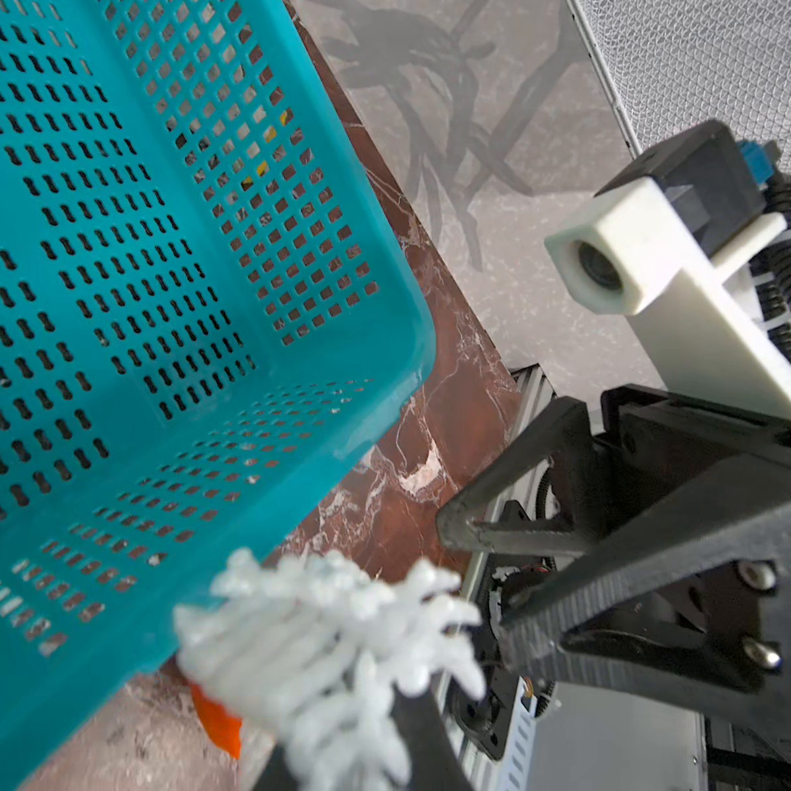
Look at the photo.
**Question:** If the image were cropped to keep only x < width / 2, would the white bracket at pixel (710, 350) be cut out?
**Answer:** yes

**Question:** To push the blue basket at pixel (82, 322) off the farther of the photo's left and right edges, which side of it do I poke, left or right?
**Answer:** left

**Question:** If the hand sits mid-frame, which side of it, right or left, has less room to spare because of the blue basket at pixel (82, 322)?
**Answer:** left

